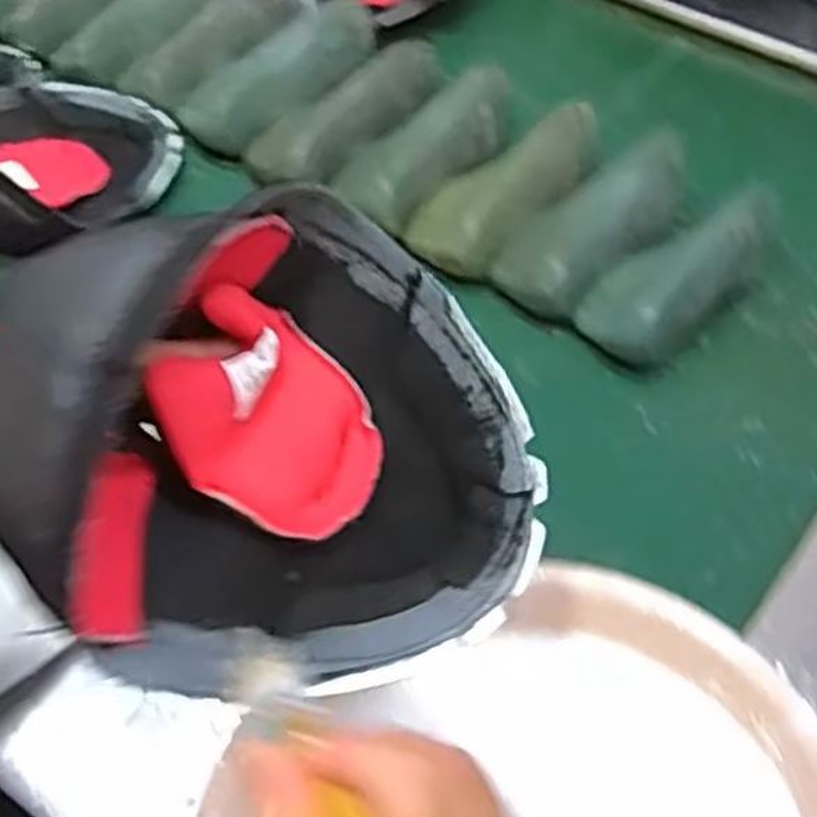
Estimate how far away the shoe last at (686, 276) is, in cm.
82.8
